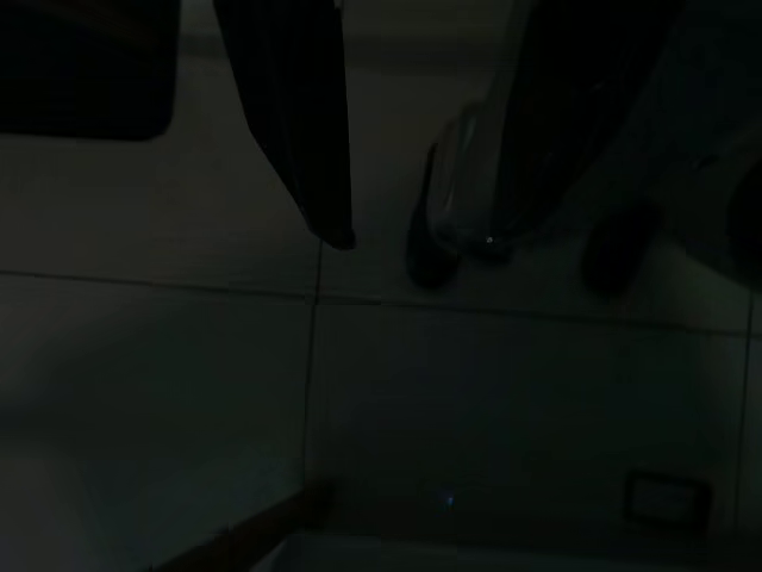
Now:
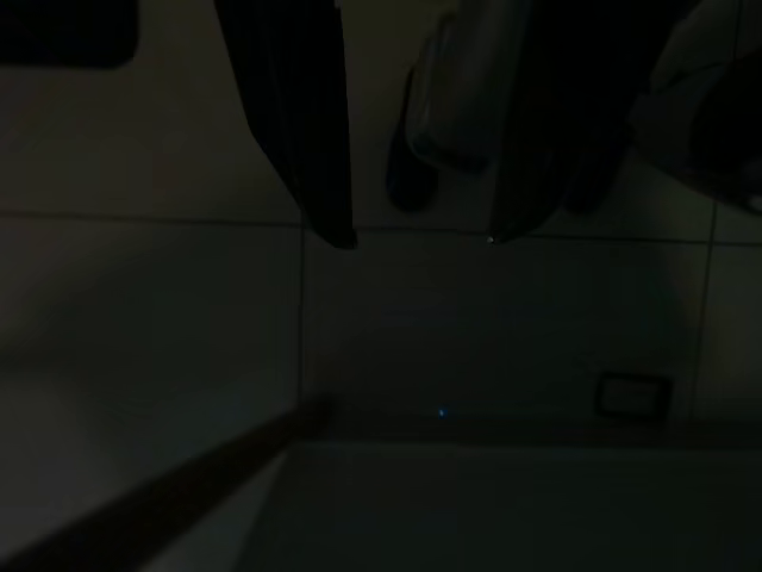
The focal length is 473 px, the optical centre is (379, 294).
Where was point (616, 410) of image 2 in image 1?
[647, 515]
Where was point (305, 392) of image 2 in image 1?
[308, 473]
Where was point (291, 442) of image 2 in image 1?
[287, 533]
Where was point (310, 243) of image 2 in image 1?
[324, 316]
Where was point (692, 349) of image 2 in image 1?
[732, 451]
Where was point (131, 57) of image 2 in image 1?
[165, 129]
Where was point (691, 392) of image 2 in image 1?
[733, 501]
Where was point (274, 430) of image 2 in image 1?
[269, 520]
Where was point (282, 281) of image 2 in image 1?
[293, 353]
